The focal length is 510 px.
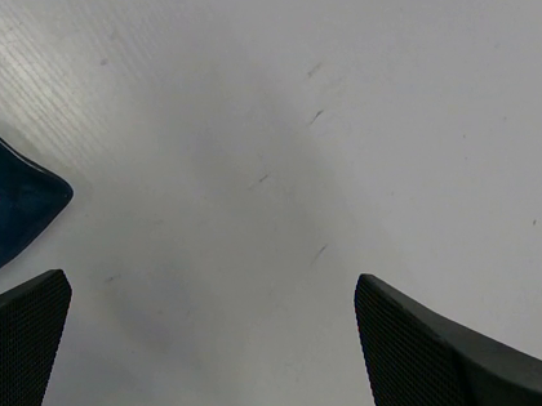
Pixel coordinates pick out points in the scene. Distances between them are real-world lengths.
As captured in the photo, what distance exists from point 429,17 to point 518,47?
89 mm

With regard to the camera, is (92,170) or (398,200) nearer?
(92,170)

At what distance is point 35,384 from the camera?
120 millimetres

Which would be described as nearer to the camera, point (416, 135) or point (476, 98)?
point (416, 135)

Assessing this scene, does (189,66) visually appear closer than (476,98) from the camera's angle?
Yes

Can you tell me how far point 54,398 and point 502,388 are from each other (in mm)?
250

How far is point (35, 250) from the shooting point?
0.25m

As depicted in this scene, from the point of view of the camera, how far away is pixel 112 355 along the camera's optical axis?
0.27 meters

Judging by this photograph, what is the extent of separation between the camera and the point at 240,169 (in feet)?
0.98

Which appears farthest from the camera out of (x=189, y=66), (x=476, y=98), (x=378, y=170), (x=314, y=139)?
(x=476, y=98)

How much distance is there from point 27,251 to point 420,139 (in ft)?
0.86

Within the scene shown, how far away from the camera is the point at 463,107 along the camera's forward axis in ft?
1.24

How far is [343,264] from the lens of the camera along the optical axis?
1.112 ft

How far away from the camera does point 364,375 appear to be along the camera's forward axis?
0.35 m

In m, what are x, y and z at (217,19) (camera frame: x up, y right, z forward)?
(0.103, -0.031, 0.287)

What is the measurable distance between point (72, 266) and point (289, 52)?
0.18 meters

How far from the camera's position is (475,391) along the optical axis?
79 mm

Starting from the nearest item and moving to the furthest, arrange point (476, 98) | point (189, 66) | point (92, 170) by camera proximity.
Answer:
point (92, 170), point (189, 66), point (476, 98)

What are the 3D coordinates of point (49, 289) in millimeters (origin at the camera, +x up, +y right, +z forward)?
(-23, -59, 130)

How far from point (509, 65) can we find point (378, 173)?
5.61 inches

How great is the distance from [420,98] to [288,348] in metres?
0.19

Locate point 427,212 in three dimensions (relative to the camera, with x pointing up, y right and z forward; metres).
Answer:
(-0.007, 0.111, 0.369)

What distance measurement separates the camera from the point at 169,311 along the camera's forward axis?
0.28 metres
